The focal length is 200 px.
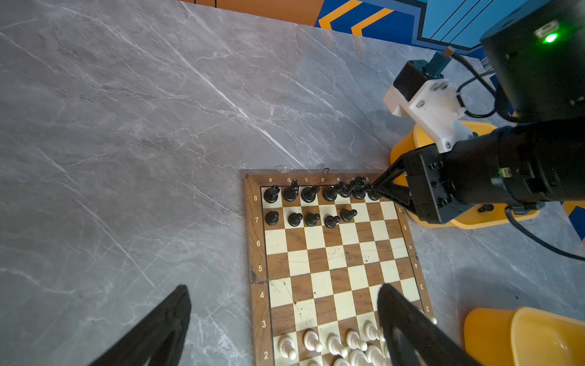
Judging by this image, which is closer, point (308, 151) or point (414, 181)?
point (414, 181)

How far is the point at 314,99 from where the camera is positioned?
0.36 metres

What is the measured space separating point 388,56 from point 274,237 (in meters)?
0.47

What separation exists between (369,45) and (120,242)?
56.2 cm

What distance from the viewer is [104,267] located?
0.20 metres

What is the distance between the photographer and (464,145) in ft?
0.60

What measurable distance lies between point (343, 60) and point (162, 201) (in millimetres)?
407

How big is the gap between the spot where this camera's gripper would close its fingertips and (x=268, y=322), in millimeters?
151

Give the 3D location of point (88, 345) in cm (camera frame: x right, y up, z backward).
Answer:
(-17.6, -13.9, -18.3)

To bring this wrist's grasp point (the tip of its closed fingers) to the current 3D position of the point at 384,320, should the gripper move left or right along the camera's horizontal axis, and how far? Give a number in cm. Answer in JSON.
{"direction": "right", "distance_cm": 4.4}

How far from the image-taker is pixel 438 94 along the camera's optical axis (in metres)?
0.21

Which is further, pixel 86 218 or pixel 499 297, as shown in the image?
pixel 499 297

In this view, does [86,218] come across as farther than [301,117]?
No

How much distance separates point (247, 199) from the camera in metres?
0.25

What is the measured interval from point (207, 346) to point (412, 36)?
27.71 inches

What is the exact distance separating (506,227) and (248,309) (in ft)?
1.65

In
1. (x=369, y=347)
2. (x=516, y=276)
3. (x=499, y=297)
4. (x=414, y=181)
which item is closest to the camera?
(x=414, y=181)

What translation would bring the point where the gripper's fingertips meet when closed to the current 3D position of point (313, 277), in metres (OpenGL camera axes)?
(0.034, -0.058, -0.149)

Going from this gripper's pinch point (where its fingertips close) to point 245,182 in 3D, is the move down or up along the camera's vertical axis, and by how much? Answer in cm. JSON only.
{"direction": "up", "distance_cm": 4.7}

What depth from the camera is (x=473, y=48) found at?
585mm

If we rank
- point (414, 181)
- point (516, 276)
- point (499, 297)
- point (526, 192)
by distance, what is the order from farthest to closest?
point (516, 276) → point (499, 297) → point (414, 181) → point (526, 192)

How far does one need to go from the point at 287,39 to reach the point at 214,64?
15.8cm

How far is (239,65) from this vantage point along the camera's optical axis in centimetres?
33.8

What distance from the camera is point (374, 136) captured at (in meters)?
0.37

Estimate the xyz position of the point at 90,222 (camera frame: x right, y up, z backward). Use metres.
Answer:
(-0.203, -0.042, -0.213)

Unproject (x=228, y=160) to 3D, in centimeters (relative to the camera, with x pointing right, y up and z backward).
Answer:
(-7.7, 2.4, -27.9)

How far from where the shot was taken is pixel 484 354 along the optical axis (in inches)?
10.24
